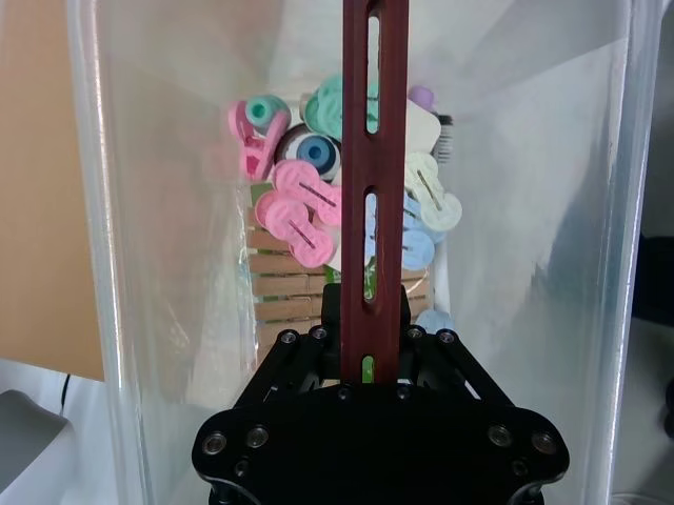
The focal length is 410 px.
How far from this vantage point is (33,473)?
44.9 centimetres

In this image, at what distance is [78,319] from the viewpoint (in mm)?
441

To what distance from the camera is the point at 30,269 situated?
1.382 feet

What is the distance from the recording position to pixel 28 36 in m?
0.35

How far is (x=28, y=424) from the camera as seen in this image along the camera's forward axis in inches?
18.55

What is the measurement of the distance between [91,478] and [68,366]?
1.219 feet

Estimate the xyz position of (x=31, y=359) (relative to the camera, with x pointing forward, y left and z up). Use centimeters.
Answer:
(45.1, 33.5, -11.7)

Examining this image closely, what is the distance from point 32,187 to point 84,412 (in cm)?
40.1

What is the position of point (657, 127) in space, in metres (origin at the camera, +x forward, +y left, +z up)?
(1.009, -0.795, 0.309)

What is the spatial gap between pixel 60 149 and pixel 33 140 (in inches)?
0.92

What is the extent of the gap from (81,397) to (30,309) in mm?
255

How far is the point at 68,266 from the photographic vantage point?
0.42 meters

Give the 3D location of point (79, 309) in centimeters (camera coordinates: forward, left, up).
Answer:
(43.8, 27.3, -6.1)

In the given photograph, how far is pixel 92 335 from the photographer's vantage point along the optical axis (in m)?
0.45

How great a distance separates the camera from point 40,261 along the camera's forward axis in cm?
42.0

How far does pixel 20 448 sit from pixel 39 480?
1.89 inches

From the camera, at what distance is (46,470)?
0.47 m
